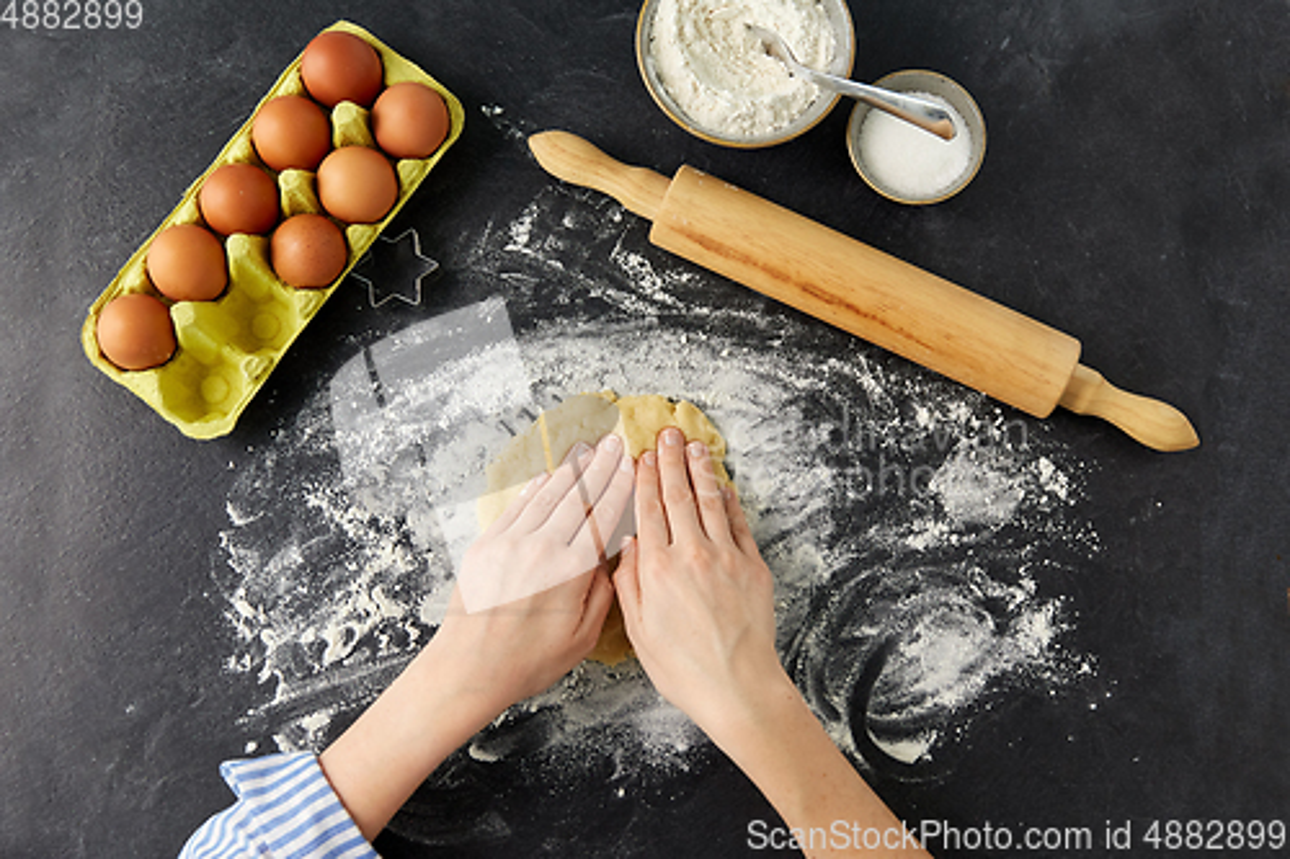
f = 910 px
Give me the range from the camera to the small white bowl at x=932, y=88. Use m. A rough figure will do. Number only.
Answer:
0.55
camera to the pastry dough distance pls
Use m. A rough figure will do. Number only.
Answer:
0.56
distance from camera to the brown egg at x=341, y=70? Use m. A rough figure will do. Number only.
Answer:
0.52
